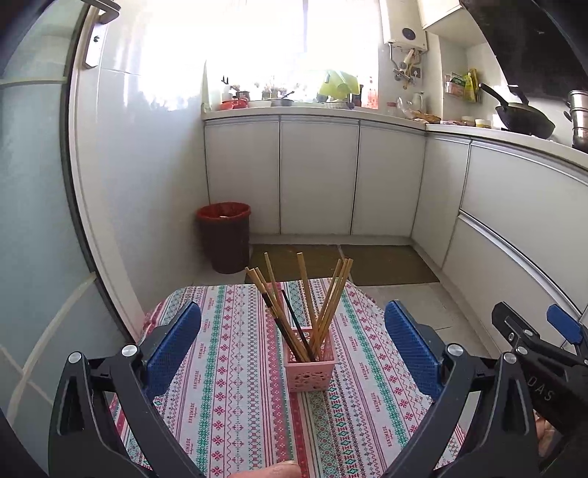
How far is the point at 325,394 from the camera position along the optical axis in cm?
32.7

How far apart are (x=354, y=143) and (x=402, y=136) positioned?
287 millimetres

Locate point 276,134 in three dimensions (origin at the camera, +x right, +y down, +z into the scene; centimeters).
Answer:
(-8.9, -53.0, 105.3)

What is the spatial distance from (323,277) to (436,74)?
163.9 cm

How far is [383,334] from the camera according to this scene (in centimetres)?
44.9

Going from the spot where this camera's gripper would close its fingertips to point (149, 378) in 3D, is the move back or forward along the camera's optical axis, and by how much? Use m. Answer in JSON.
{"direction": "back", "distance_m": 0.072}

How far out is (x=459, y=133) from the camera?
2.356 ft

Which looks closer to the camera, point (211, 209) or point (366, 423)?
point (366, 423)

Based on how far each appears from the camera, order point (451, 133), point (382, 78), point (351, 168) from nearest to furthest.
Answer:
point (451, 133) < point (351, 168) < point (382, 78)

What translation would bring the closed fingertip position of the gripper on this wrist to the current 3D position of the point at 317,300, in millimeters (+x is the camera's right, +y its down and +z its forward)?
(57, 113, 416)

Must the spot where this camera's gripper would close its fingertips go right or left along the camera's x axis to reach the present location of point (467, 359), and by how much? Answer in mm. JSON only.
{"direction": "right", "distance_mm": 63}

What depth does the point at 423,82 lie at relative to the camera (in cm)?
124.6

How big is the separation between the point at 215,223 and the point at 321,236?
0.636 meters

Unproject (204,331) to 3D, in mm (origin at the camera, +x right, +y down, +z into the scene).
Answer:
(-199, 202, 447)

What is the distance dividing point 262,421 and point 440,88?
191.1 cm

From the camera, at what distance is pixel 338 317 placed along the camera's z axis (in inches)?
19.70

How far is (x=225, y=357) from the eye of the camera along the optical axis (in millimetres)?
392

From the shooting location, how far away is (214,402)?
298mm

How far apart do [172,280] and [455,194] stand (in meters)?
1.285

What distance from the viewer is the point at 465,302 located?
770mm

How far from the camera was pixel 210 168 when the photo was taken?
1128 mm

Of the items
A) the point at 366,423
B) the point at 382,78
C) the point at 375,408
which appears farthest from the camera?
the point at 382,78

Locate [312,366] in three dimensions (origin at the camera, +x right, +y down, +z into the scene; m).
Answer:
(0.026, 0.178, 0.285)

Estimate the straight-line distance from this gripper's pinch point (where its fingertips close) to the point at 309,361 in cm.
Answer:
25.5

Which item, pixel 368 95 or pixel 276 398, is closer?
pixel 276 398

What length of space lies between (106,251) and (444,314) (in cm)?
118.0
